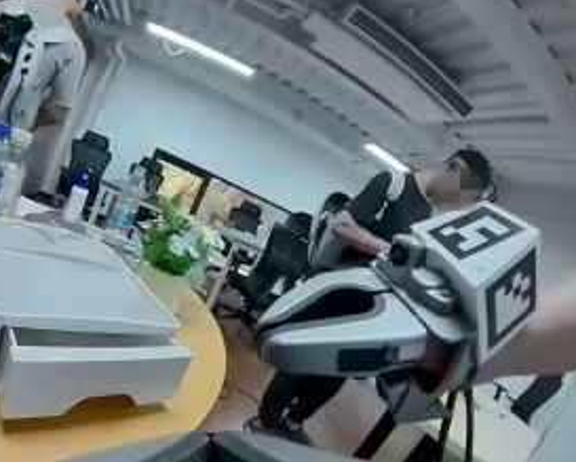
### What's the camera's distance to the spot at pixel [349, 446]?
The distance between the lens and the spot at pixel [349, 446] is 171.8 centimeters.

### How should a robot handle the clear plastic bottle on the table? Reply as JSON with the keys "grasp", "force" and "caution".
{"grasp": "around the middle of the body", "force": "gentle", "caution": "keep it upright and avoid squeezing it out of shape"}

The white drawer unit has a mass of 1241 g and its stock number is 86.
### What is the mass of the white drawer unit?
The white drawer unit has a mass of 1241 g.

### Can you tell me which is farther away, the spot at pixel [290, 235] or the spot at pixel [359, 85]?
Of the pair the spot at pixel [290, 235] and the spot at pixel [359, 85], the one farther out is the spot at pixel [359, 85].

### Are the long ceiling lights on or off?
The long ceiling lights are on.

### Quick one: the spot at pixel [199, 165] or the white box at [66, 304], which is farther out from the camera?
Of the white box at [66, 304] and the spot at pixel [199, 165], the camera is farther from the spot at pixel [199, 165].

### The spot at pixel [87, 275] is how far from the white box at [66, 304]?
As the crow flies, the white box at [66, 304] to the spot at pixel [87, 275] is 9.1 centimeters.

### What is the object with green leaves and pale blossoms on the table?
It is a potted flowering plant or flower arrangement.

